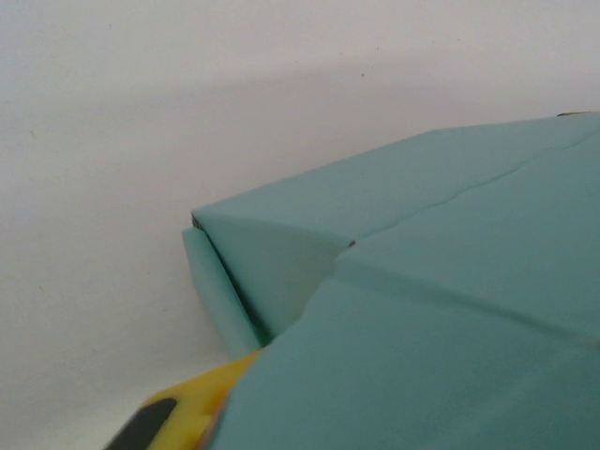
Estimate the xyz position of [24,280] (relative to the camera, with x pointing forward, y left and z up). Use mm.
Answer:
(143, 107, -22)

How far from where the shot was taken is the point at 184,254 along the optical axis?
166mm

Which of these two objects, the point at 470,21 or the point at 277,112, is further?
the point at 470,21

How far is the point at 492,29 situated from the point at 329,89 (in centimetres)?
18.3

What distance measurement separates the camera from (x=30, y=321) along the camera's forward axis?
0.457 feet

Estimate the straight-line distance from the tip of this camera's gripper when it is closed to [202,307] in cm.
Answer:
8.1

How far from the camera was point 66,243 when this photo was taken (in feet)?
0.496

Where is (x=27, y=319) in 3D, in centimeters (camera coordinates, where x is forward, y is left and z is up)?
(13.9, 10.3, -3.6)

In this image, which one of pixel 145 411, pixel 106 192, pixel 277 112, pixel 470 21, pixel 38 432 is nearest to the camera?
pixel 145 411

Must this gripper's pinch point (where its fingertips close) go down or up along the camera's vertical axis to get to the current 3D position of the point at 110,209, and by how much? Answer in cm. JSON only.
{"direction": "up", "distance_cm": 4.1}

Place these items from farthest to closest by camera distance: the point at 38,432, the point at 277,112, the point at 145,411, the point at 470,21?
the point at 470,21 > the point at 277,112 > the point at 38,432 > the point at 145,411

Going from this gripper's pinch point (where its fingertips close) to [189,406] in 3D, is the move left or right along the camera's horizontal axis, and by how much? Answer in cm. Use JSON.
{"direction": "left", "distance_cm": 2.0}

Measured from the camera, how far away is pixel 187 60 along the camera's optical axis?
0.197 m

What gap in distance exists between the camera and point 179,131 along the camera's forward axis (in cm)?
18.3

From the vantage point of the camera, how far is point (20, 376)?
133mm

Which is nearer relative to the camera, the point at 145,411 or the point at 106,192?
the point at 145,411

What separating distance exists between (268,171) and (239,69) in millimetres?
63

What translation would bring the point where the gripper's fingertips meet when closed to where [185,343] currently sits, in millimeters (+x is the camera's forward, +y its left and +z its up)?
(62, 49, -16)

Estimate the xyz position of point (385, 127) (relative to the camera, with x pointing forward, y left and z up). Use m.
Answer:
(0.231, -0.056, 0.062)

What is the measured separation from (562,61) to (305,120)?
0.273 metres

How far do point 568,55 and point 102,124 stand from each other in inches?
15.35

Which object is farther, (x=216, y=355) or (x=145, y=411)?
(x=216, y=355)

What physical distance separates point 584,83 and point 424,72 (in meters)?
0.182

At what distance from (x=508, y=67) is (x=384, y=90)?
0.133m

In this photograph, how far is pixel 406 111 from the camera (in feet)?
0.791

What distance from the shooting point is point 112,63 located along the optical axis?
0.598 ft

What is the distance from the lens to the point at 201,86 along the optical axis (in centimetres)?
19.5
